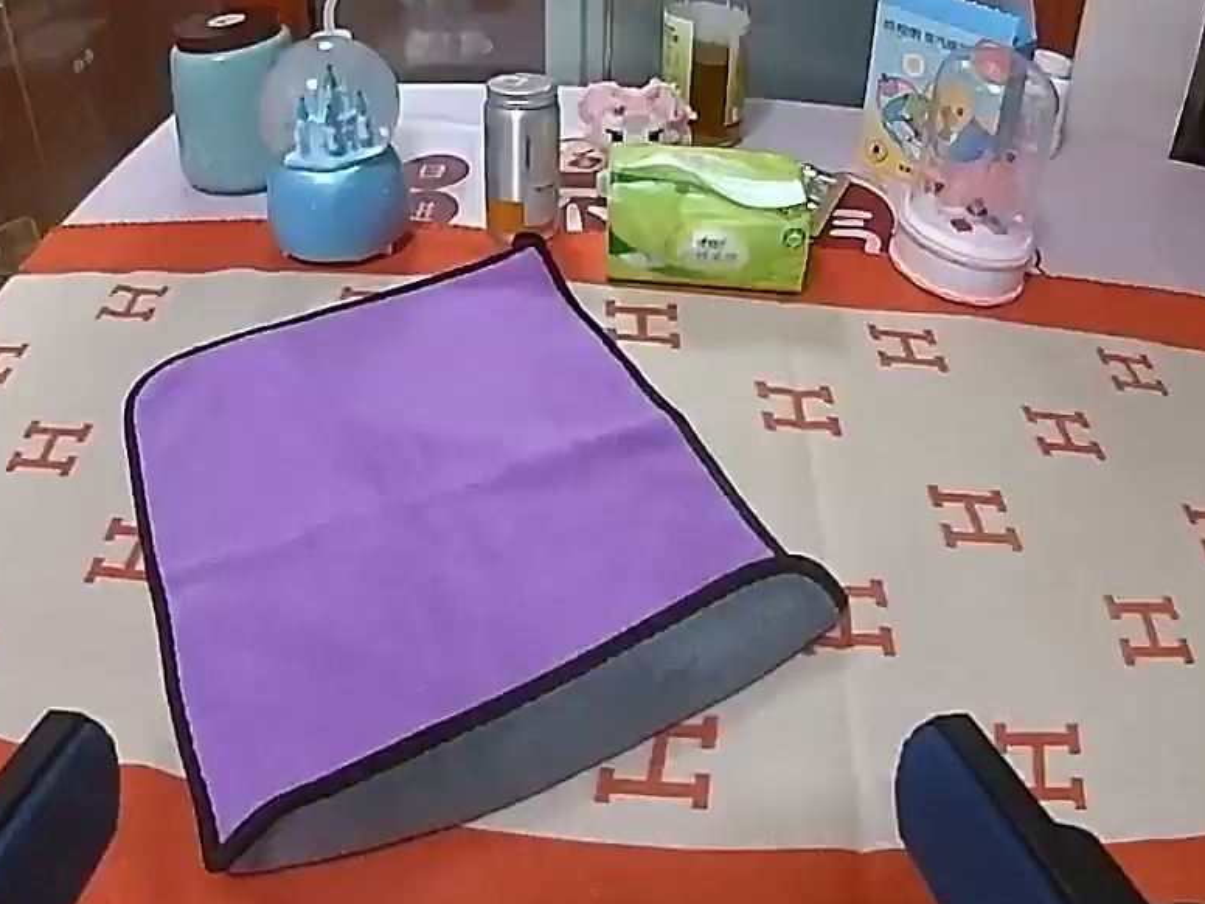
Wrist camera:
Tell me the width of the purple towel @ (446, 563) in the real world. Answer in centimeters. 29.3
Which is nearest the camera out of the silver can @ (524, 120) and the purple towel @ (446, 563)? purple towel
